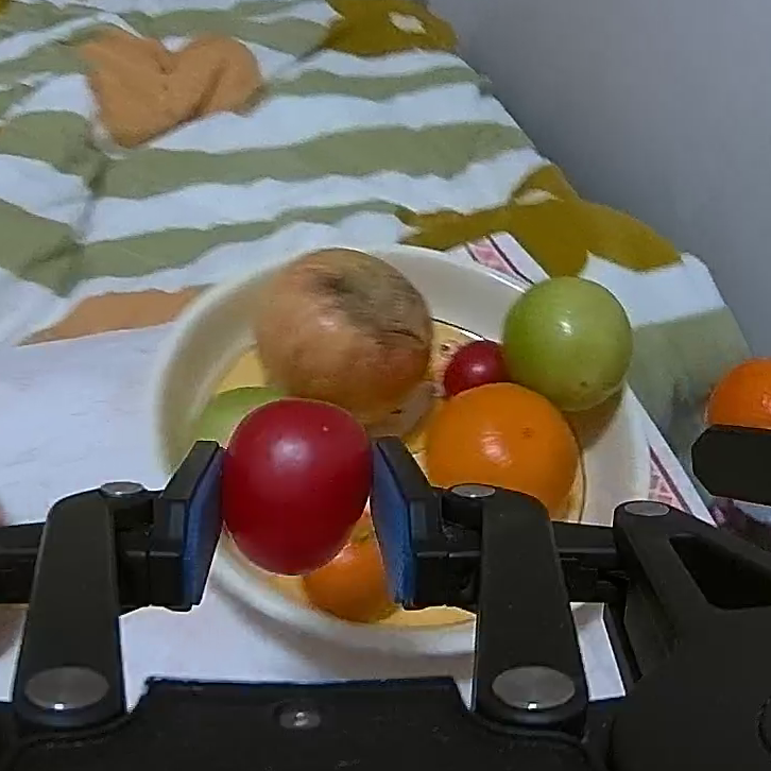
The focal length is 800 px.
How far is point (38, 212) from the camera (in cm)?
67.4
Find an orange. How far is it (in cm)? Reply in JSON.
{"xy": [492, 433], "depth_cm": 27.4}
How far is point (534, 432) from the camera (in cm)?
27.3
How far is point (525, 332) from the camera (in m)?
0.303
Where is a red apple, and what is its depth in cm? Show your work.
Pixel: (297, 462)
Opposite edges: (287, 574), (304, 400)
Size in pixels = sqrt((304 - 287)^2 + (574 - 400)^2) = 175 px
Real size: about 3.3 cm
Distance = focal length * real size / size in pixels = 800 * 3.3 / 175 = 15.1 cm
